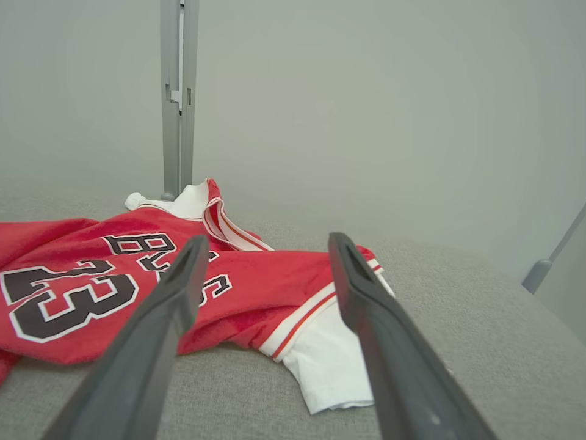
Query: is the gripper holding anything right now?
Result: no, it looks empty
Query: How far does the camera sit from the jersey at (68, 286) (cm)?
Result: Around 21.1 cm
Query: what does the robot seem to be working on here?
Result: probably handling or folding clothing
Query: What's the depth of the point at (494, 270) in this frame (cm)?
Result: Around 47.6 cm
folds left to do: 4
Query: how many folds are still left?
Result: there are 4 folds left to do.
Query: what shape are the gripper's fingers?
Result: long and narrow with rounded tips
